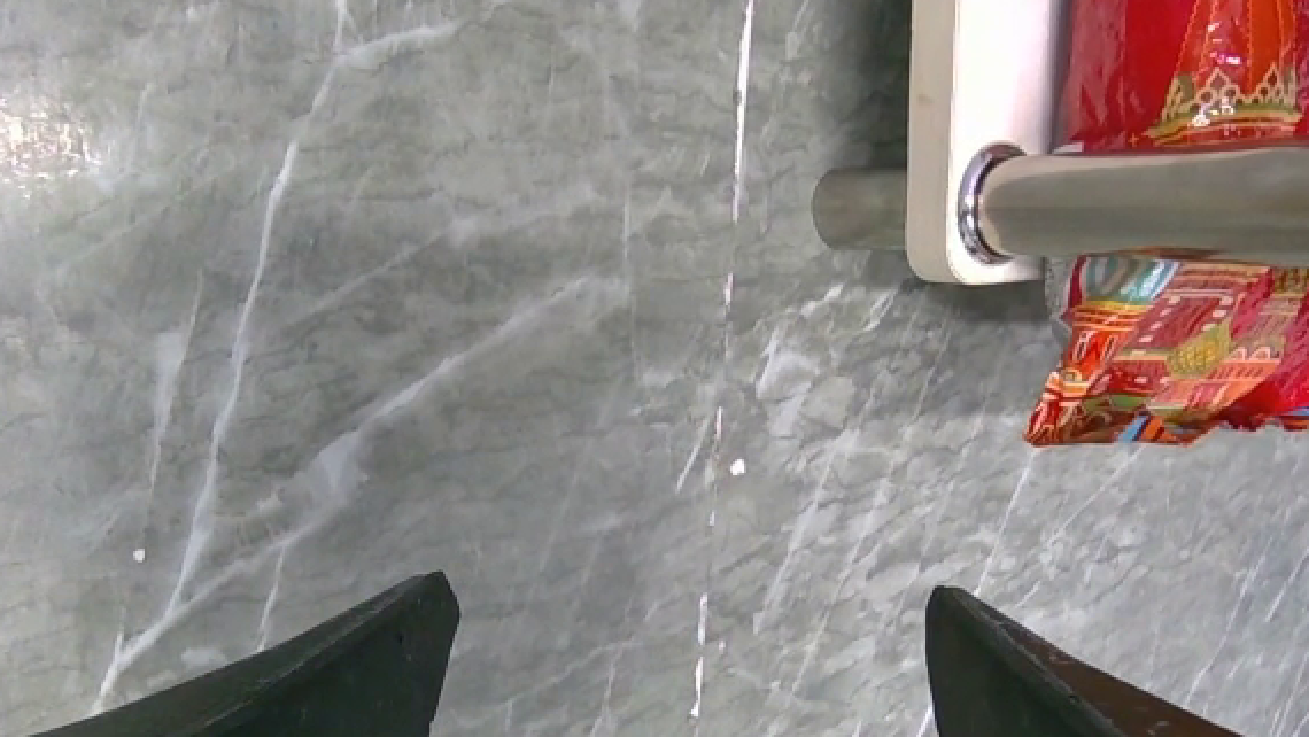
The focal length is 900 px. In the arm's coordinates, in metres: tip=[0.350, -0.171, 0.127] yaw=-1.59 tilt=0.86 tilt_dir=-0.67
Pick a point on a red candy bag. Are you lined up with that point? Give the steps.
Red candy bag: pixel (1206, 40)
Where the gripper would land if lowered straight down: (457, 478)
Gap right in the image ≈ 0.138 m
Gap up in the image ≈ 0.106 m
Image right, in the arm's axes = (cos(yaw), sin(yaw)) = (cos(-1.59), sin(-1.59)) = (-0.019, -1.000)
Image up, in the arm's axes = (-sin(yaw), cos(yaw)) = (1.000, -0.019)
Move = gap right × image right + gap up × image up = 0.138 × (-0.019, -1.000) + 0.106 × (1.000, -0.019) = (0.103, -0.140) m
Goal = tip + move = (0.350, -0.171) + (0.103, -0.140) = (0.453, -0.311) m
Distance to move = √(0.103² + (-0.140)²) = 0.174 m
Lined up (within 0.02 m)? 0.174 ≥ 0.02, so no
